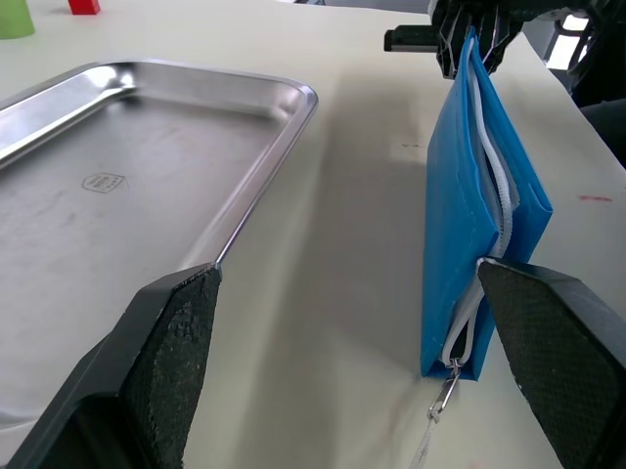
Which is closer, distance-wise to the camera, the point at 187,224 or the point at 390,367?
the point at 390,367

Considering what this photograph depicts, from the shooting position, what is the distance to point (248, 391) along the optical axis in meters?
0.15

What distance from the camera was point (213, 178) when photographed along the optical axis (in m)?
0.27

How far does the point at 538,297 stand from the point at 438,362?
78 millimetres

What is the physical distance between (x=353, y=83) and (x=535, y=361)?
358mm

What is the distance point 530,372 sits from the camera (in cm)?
7.9

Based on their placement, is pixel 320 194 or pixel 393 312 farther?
pixel 320 194

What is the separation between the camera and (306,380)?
0.15 meters

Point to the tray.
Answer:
(147,176)

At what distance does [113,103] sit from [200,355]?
1.106 ft

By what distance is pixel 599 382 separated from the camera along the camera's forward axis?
2.34 inches

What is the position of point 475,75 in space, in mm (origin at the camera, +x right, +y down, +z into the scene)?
(65, -64, 154)

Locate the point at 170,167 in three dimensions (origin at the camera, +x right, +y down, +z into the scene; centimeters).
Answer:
(-10.2, -4.7, 27.6)

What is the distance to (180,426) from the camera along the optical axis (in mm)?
71

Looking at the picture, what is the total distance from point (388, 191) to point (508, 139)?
123mm

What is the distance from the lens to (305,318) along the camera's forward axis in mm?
173

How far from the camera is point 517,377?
0.276 feet

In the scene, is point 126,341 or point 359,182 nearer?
point 126,341
